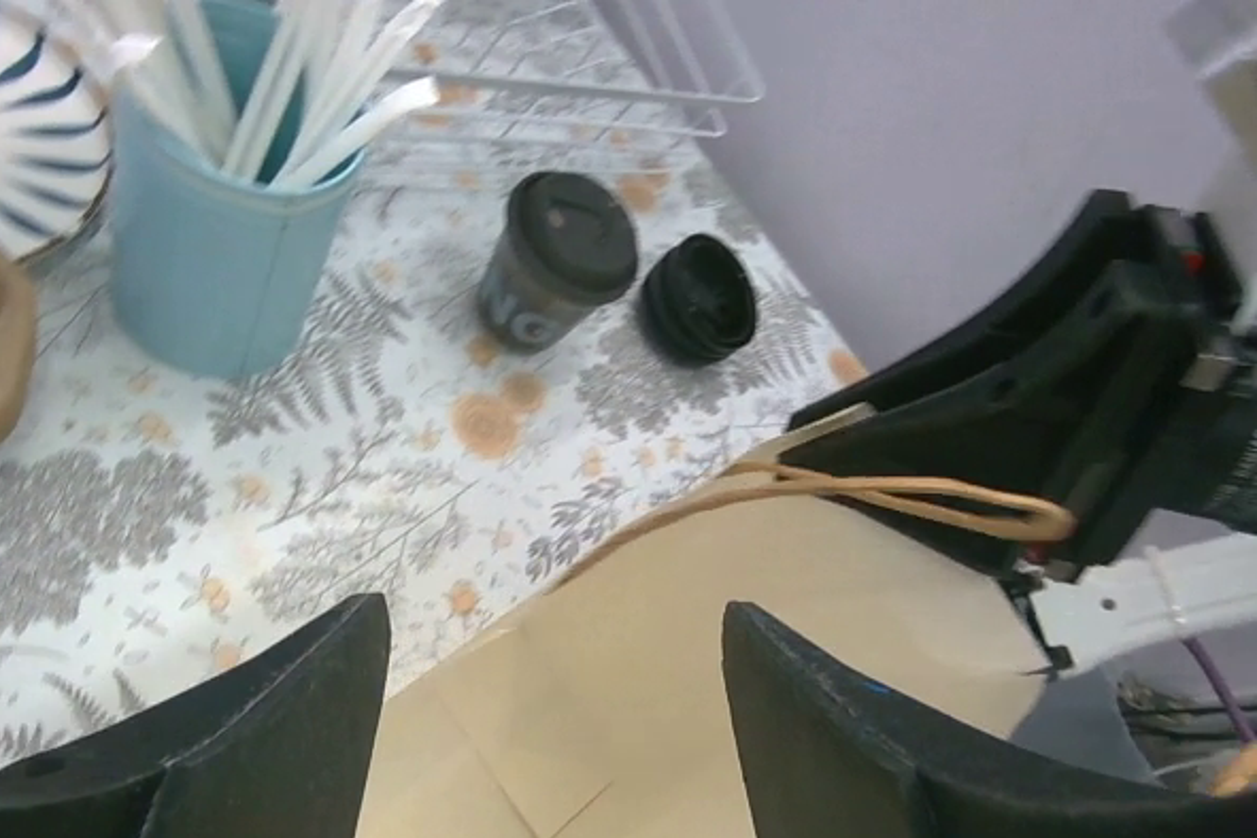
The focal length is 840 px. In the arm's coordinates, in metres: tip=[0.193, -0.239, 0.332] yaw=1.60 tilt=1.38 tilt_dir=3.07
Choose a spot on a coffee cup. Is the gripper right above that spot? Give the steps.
Coffee cup: pixel (556, 256)
Spot straight below the gripper: (246, 822)
Offset right in the image ≈ 0.099 m
Offset up in the image ≈ 0.298 m
Image right, in the arm's axes = (cos(yaw), sin(yaw)) = (cos(1.60), sin(1.60)) = (-0.029, 1.000)
Image up, in the arm's axes = (-sin(yaw), cos(yaw)) = (-1.000, -0.029)
Move = offset right · image right + offset up · image up = 0.099 · (-0.029, 1.000) + 0.298 · (-1.000, -0.029) = (-0.301, 0.090) m
New position = tip + move = (0.193, -0.239) + (-0.301, 0.090) = (-0.108, -0.149) m
Length of the move = √((-0.301)² + 0.090²) = 0.314 m
Lined up (within 0.02 m)? 0.314 ≥ 0.02, so no
